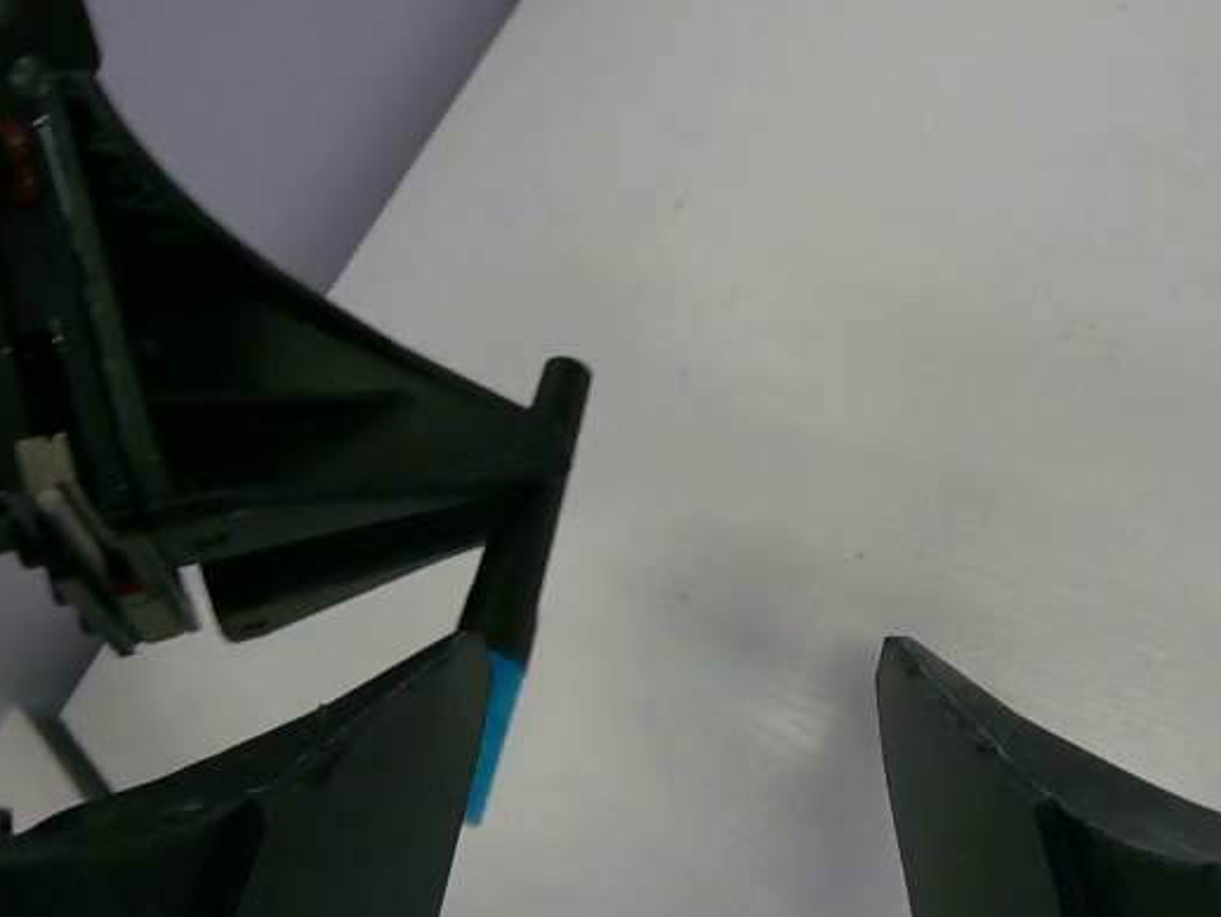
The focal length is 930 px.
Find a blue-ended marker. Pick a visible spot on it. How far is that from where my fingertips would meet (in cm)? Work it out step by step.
Where the fingertips would meet: pixel (677, 659), depth: about 14.9 cm
Blue-ended marker: pixel (512, 571), depth: about 19.0 cm
Forward = object depth - fingertip depth = 19.0 - 14.9 = 4.1 cm
Right of the fingertips: about -3.5 cm
Down from the fingertips: about -1.3 cm
Straight-line distance = sqrt(forward^2 + right^2 + down^2) = sqrt(4.1^2 + (-3.5)^2 + (-1.3)^2) = 5.5 cm
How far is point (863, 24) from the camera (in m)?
0.482
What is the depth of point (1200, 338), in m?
0.312
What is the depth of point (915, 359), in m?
0.370
